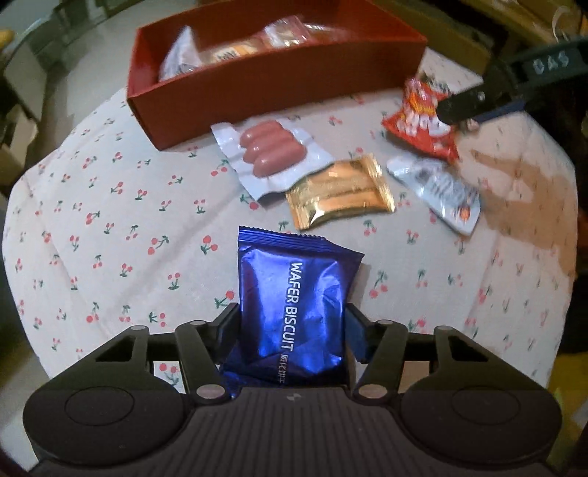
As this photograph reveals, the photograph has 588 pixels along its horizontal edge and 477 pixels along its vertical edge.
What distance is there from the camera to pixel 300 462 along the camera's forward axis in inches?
1.53

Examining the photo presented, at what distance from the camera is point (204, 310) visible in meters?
0.17

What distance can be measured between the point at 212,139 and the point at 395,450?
248 mm

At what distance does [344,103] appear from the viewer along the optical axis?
24.4 cm

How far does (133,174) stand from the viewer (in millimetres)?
215

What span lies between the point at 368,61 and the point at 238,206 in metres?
0.18

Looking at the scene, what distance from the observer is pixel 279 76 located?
20.1cm

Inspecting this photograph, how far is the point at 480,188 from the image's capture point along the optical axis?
0.683 feet

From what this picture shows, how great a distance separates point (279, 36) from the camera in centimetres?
24.0

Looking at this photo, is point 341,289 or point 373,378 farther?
point 341,289

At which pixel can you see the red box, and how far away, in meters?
(279,78), 0.202 meters

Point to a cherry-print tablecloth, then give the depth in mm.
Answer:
(110, 205), 204 mm

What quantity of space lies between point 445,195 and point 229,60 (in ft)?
0.67

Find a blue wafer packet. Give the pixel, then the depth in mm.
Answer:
[294,294], 143 mm

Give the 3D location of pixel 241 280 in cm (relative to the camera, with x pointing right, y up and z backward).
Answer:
(-2.8, -1.9, -14.7)

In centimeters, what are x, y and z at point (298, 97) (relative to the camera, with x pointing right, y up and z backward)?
(0.6, 14.0, -23.1)

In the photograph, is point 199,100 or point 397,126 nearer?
point 199,100

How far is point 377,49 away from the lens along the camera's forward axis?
0.646ft

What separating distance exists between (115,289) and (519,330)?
32.5cm

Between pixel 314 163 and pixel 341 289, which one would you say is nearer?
pixel 341 289
